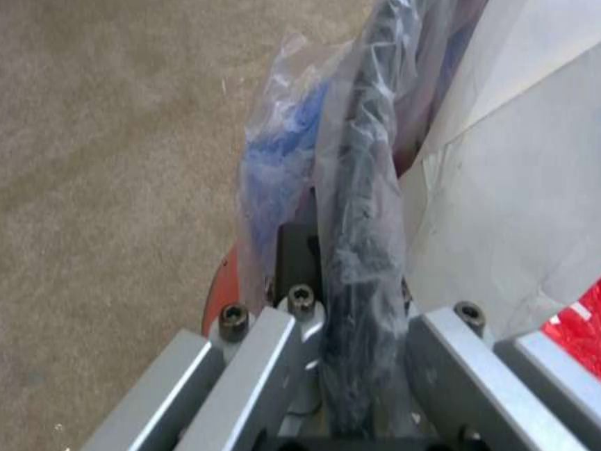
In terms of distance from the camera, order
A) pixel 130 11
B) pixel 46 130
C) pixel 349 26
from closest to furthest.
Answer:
1. pixel 46 130
2. pixel 130 11
3. pixel 349 26

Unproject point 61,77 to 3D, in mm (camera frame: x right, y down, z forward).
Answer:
(-435, -202, 595)

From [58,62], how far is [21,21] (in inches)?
4.52

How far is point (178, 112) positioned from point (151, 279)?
267mm

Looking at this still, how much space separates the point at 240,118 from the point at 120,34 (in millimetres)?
302

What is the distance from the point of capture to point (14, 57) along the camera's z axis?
58.8cm

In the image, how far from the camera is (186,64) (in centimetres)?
69.1

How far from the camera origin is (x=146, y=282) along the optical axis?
1.542ft

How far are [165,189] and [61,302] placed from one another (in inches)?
7.38

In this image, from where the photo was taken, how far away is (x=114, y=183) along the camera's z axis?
52.5 cm

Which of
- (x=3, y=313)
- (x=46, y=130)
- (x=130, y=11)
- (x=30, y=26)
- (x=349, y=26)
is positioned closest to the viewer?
(x=3, y=313)

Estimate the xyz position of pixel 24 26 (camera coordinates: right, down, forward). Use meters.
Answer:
(-0.531, -0.287, 0.625)

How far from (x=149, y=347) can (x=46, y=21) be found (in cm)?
56.5

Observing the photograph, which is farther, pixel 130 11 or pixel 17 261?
pixel 130 11

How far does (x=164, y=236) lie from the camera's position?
19.94 inches

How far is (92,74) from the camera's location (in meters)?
0.618

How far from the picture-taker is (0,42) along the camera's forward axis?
0.594 meters

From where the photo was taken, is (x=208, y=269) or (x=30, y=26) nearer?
(x=208, y=269)

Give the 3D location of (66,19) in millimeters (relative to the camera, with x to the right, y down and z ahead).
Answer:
(-478, -316, 665)

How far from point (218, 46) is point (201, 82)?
4.17 inches

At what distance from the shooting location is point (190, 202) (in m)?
0.543

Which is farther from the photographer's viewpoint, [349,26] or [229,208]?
[349,26]

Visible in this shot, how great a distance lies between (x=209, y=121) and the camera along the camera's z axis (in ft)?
2.069
